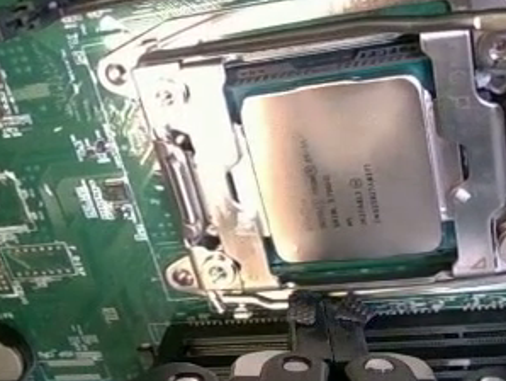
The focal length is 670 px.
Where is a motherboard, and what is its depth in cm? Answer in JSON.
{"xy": [230, 9], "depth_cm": 13.9}
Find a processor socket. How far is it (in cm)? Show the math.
Position in the image: (350, 191)
Opposite edges: (258, 184), (431, 160)
Size in pixels = √((431 - 258)² + (184 - 160)²) = 175 px
Actual size ≈ 3.8 cm
Distance from the camera = focal length × actual size / size in pixels = 670 × 3.8 / 175 = 14.5 cm
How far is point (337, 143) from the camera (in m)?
0.140
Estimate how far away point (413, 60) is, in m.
0.133
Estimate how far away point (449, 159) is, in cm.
13.9
